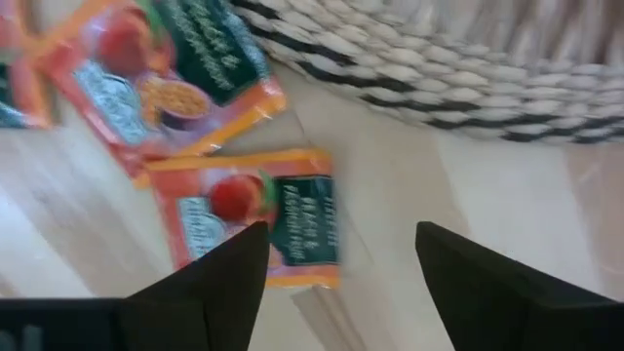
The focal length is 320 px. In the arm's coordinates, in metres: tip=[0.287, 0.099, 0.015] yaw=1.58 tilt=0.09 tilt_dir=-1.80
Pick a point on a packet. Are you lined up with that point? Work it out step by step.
Packet: pixel (217, 193)
Spot straight below the gripper: (343, 200)
Error right in the picture ≈ -0.052 m
Error up in the picture ≈ 0.003 m
Picture right, in the arm's axes = (cos(yaw), sin(yaw)) = (cos(1.58), sin(1.58)) = (-0.009, 1.000)
Picture up, in the arm's axes = (-sin(yaw), cos(yaw)) = (-1.000, -0.009)
Move = error right × picture right + error up × picture up = -0.052 × (-0.009, 1.000) + 0.003 × (-1.000, -0.009) = (-0.003, -0.052) m
Goal = tip + move = (0.287, 0.099) + (-0.003, -0.052) = (0.284, 0.047) m
Distance to move = √((-0.003)² + (-0.052)²) = 0.052 m
Lined up (within 0.02 m)? 0.052 ≥ 0.02, so no
